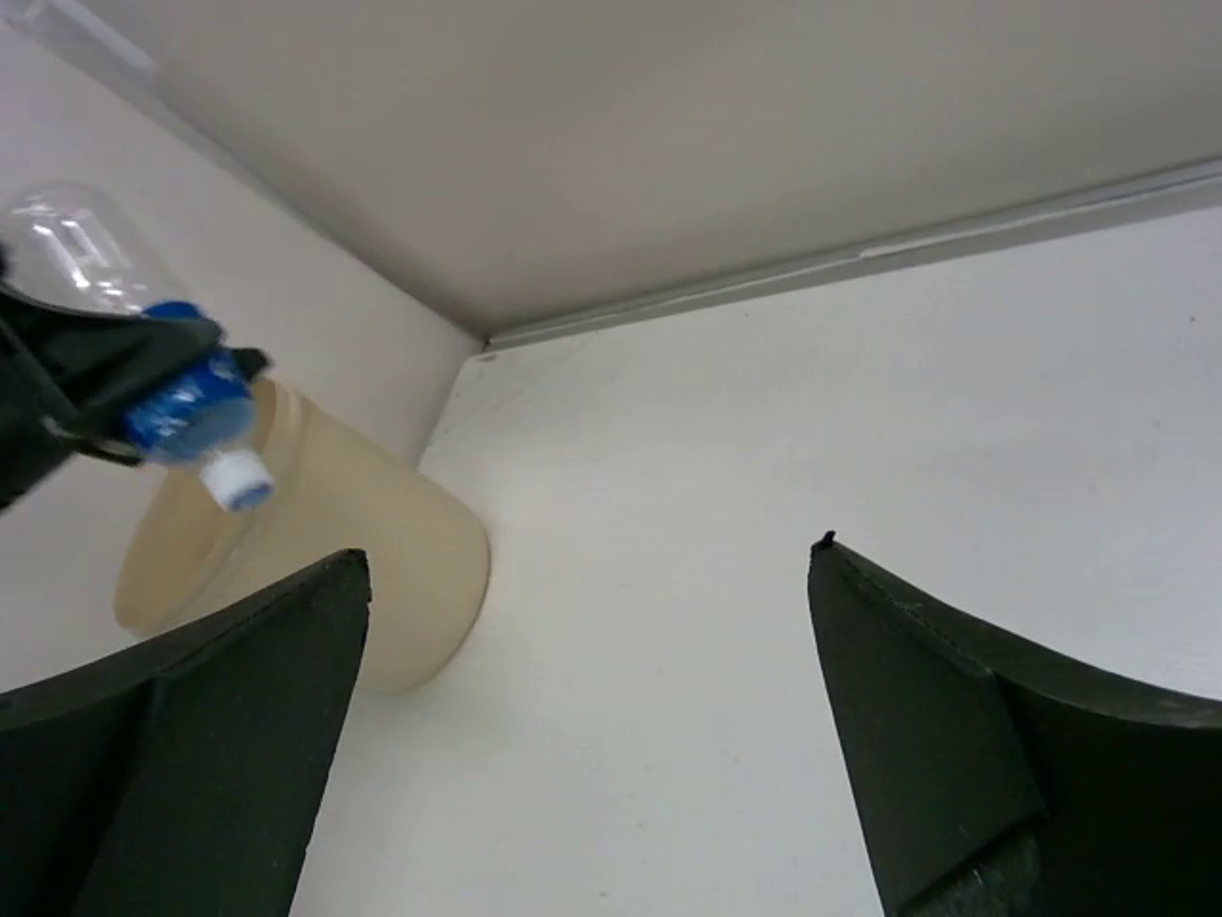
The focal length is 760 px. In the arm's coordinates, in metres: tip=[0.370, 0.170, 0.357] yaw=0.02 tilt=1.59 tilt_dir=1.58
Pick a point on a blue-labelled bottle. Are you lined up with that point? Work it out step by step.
Blue-labelled bottle: at (79, 256)
Spot straight below the gripper: (1046, 869)
Offset right in the image: about -0.307 m
Offset up in the image: about 0.287 m
Image right, in the arm's axes = (cos(yaw), sin(yaw)) = (cos(0.02), sin(0.02)) = (1.000, 0.020)
Image up, in the arm's axes = (-sin(yaw), cos(yaw)) = (-0.020, 1.000)
Move = offset right * image right + offset up * image up = -0.307 * (1.000, 0.020) + 0.287 * (-0.020, 1.000) = (-0.313, 0.281) m
Goal = tip + move = (0.370, 0.170) + (-0.313, 0.281) = (0.057, 0.451) m
Length of the move = sqrt((-0.313)^2 + 0.281^2) = 0.421 m
Lined up (within 0.02 m)? 0.421 >= 0.02, so no
